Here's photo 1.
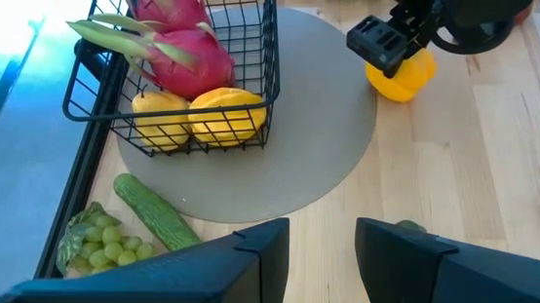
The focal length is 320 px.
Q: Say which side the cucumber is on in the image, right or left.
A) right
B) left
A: B
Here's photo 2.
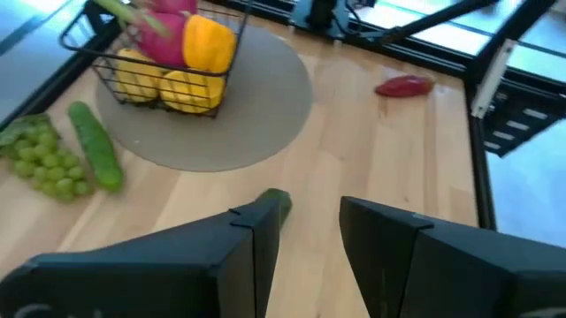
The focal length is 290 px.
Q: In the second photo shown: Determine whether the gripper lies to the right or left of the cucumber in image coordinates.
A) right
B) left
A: A
